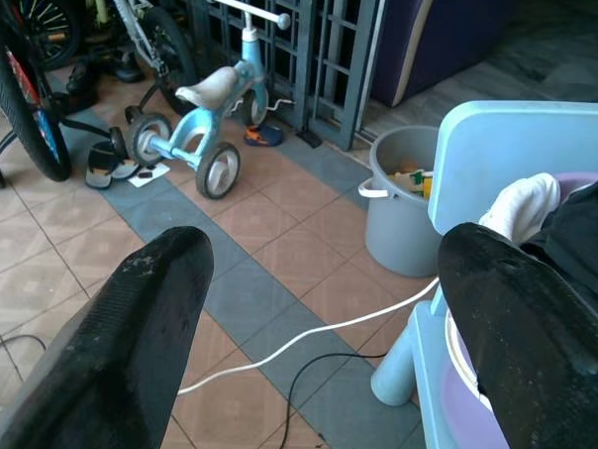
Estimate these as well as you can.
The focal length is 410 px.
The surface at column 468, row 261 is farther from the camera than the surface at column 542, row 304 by 0.022 meters.
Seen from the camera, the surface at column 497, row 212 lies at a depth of 0.404 meters.
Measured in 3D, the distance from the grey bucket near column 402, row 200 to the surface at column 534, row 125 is 0.458 meters.
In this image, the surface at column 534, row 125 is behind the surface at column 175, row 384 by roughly 0.381 meters.
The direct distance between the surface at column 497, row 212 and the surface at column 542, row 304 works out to 0.376 meters.
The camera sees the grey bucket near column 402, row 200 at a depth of 0.912 meters.
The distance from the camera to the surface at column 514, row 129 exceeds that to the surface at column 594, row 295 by 0.143 meters.
